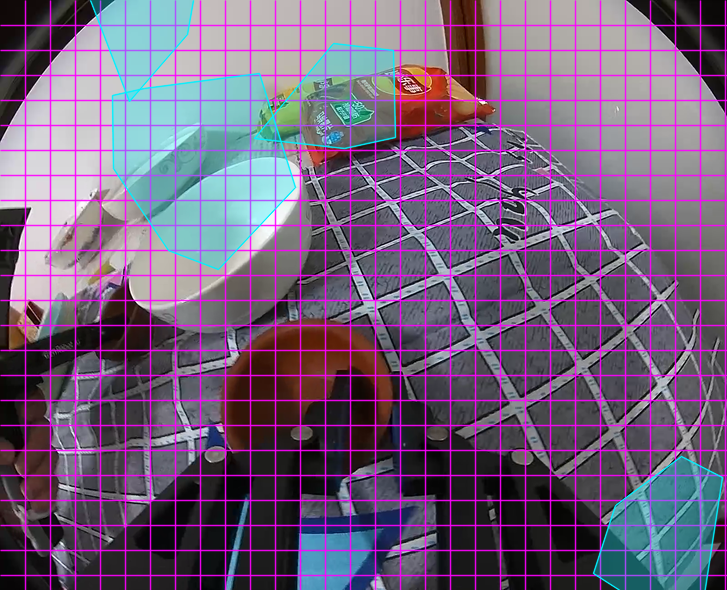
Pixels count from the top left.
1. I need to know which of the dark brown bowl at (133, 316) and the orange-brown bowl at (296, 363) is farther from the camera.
dark brown bowl
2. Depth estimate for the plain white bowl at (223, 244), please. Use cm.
17.8
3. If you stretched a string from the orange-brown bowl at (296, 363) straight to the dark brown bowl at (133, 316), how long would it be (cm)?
13.9
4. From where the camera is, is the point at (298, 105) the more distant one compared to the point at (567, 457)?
Yes
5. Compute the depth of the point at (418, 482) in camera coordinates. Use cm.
6.2
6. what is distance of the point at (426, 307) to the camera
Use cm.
14.0
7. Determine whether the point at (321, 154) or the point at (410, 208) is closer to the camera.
point at (410, 208)
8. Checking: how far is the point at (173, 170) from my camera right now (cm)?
25.2
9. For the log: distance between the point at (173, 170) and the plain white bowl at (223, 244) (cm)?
20.1
